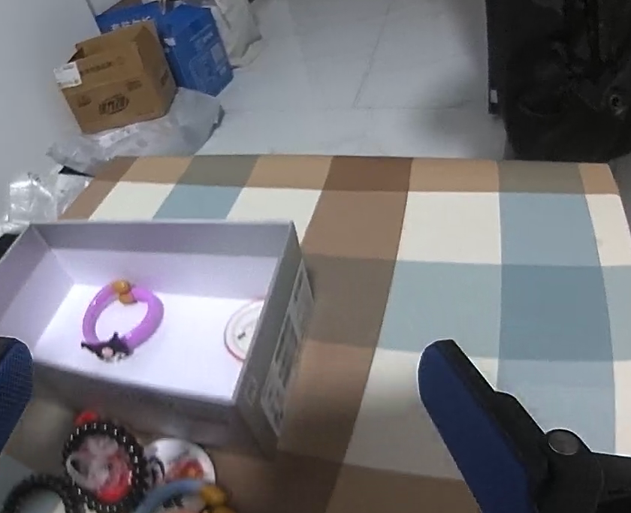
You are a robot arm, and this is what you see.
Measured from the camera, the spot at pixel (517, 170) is twelve inches away.
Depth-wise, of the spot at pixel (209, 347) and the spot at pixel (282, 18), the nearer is the spot at pixel (209, 347).
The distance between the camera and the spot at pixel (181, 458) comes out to eight inches.
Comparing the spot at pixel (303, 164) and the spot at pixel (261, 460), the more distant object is the spot at pixel (303, 164).
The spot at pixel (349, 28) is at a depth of sixty-three inches.
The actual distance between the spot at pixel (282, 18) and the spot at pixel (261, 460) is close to seventy-eight inches.
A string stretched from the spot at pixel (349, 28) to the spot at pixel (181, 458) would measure sixty-eight inches.
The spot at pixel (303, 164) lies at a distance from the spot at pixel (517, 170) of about six inches.
